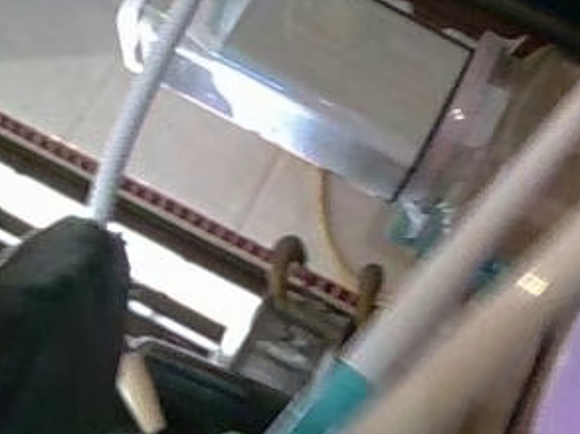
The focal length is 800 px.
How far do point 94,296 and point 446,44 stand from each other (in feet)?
1.454

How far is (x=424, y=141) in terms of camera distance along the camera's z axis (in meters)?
0.478

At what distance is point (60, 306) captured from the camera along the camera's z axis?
7.7 cm

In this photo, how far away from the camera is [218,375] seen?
1.688 ft

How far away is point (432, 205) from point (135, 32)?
0.725 feet

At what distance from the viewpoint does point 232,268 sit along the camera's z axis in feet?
3.314

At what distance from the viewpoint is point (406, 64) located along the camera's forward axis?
0.490 meters

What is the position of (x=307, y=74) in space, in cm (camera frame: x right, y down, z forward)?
(1.1, -8.8, 48.7)

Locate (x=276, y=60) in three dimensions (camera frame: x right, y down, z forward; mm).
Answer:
(-9, -97, 491)

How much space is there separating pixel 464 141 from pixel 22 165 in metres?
0.780

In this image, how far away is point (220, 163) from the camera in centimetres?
99.7

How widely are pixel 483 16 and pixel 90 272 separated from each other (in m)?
0.525

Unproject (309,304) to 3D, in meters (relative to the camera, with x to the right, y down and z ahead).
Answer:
(0.017, 0.075, 0.689)

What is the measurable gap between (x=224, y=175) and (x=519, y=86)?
0.578 meters

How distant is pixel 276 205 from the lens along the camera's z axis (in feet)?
3.221

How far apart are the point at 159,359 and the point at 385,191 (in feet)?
0.600

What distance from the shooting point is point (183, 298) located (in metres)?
1.022

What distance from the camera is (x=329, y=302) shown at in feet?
3.043
